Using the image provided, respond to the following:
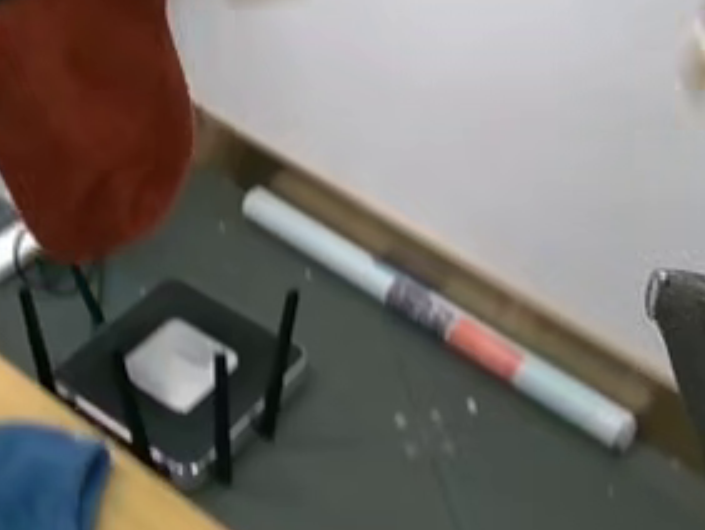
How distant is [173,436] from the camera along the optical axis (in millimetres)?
1022

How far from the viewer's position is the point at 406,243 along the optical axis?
4.328ft

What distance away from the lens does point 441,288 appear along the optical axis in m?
1.304

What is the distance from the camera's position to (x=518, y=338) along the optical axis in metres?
1.238

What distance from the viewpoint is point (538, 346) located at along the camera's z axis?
122.7 cm

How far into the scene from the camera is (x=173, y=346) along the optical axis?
3.644 ft

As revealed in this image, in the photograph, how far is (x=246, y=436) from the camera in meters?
1.072
